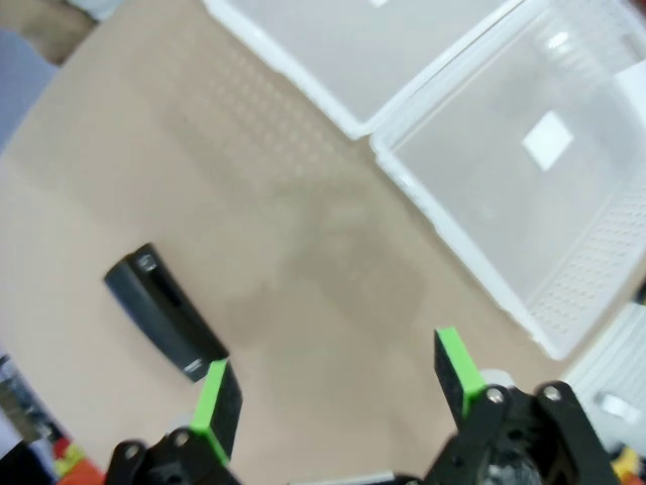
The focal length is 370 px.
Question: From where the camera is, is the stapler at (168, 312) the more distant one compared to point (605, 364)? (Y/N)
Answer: N

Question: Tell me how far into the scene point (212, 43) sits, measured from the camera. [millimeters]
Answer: 280 mm

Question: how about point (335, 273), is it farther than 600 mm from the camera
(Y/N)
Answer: N

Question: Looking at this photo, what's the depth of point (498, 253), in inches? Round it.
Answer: 11 in

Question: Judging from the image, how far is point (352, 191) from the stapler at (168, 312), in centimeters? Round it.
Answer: 17 cm

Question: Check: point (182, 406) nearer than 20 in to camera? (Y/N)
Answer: Y

